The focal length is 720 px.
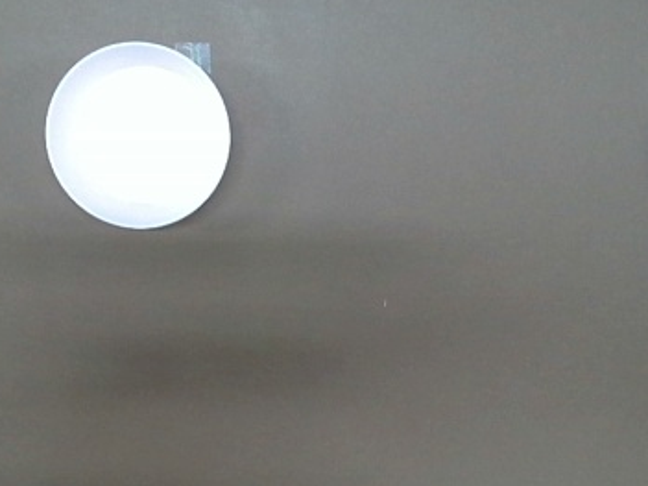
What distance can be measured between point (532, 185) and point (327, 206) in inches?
5.88

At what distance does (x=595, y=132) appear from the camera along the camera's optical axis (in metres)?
0.542

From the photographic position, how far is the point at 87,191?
0.472 meters

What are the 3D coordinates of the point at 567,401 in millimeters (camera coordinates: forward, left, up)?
(575, -185, -123)

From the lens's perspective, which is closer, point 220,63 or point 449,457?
point 220,63

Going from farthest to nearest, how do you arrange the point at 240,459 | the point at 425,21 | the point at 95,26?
1. the point at 240,459
2. the point at 425,21
3. the point at 95,26

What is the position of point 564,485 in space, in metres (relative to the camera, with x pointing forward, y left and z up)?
(0.587, -0.187, -0.191)

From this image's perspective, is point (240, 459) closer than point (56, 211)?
No

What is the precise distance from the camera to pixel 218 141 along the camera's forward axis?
47.2 cm

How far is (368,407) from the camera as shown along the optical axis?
55.3 centimetres

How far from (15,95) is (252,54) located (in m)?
0.167

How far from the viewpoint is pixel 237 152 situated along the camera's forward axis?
507 millimetres

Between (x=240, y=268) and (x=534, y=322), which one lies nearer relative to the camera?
(x=240, y=268)

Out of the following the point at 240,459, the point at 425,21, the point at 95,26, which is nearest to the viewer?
the point at 95,26

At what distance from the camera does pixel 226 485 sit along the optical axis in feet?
1.797

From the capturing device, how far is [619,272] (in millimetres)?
563

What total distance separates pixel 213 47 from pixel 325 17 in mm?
80

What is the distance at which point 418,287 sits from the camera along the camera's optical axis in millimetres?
543

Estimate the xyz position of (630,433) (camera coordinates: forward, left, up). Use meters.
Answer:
(0.588, -0.237, -0.149)

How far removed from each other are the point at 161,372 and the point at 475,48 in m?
0.324

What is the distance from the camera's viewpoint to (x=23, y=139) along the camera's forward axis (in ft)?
1.585

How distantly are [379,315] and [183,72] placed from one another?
22.5 cm

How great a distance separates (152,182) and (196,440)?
20.1 centimetres
